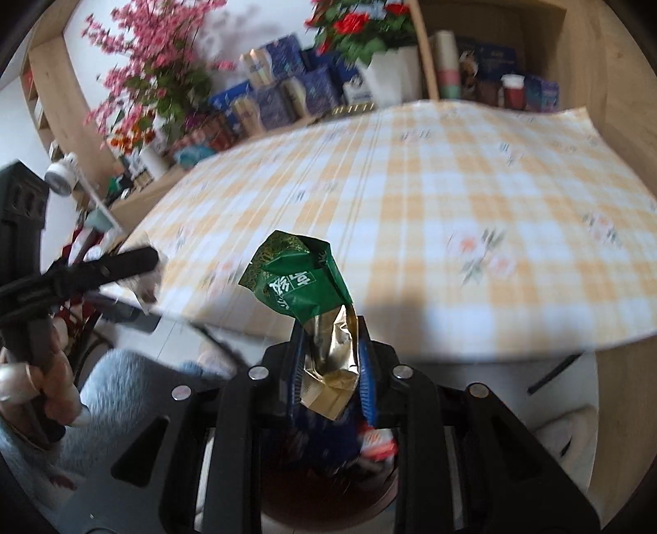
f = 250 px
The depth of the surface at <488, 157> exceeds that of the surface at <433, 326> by 13 centimeters.
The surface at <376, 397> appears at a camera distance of 7 centimeters.
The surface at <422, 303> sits 19 centimeters from the camera.
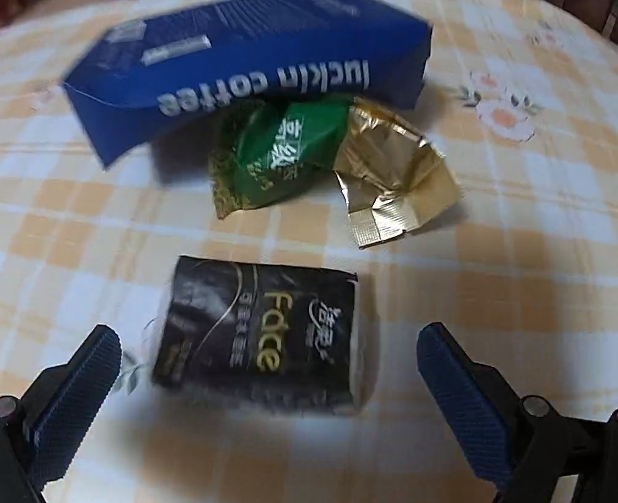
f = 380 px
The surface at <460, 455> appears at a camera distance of 11 centimeters.
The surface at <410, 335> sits 13 centimeters from the camera.
